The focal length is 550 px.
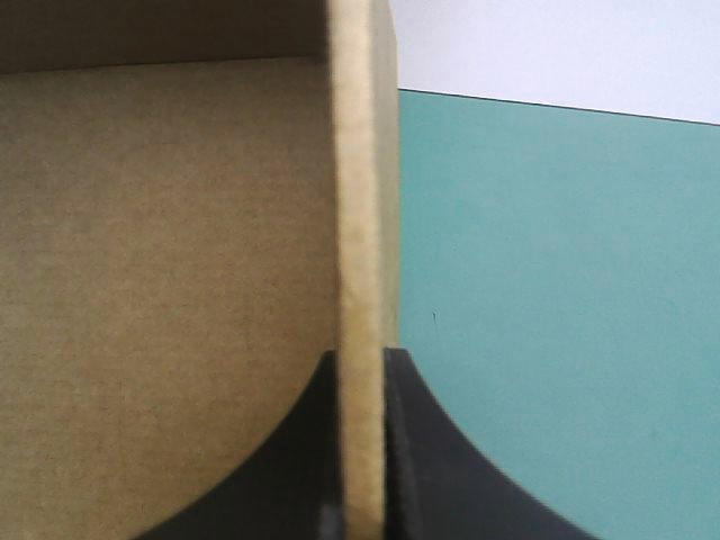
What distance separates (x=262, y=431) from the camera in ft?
0.528

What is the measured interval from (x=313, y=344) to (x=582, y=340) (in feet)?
1.036

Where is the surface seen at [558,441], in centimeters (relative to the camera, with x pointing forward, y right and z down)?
(38.7, 13.8, 13.7)

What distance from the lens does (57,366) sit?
163mm

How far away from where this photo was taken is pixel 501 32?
1.704 ft

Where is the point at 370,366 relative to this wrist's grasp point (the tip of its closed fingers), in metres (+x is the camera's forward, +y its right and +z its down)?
(-0.048, 0.000, -0.016)

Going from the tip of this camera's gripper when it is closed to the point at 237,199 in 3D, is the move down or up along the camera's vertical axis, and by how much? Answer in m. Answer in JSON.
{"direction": "up", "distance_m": 0.045}

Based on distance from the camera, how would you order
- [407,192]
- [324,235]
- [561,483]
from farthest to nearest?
[407,192] → [561,483] → [324,235]

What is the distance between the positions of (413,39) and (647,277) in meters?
0.293

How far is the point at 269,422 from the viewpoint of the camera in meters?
0.161

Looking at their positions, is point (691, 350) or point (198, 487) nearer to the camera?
point (198, 487)

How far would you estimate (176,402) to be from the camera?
16.1 centimetres

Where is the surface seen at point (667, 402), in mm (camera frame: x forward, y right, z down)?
(391, 215, 110)

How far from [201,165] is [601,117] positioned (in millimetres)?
431

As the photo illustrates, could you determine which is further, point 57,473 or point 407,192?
point 407,192

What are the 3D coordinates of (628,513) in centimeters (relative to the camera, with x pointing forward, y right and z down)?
(36.3, 17.5, 17.5)

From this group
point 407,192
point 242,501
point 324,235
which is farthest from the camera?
point 407,192

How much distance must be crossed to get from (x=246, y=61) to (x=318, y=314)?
0.075 metres

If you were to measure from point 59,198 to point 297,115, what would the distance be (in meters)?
0.073

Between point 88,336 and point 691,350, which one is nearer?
point 88,336

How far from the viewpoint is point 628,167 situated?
47.2 centimetres

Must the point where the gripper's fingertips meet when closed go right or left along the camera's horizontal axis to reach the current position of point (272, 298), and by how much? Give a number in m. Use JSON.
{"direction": "left", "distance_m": 0.026}

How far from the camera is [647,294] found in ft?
1.398

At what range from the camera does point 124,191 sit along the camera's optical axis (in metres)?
0.161

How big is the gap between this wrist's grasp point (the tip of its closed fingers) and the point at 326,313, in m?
0.041

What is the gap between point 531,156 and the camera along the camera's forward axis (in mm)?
484
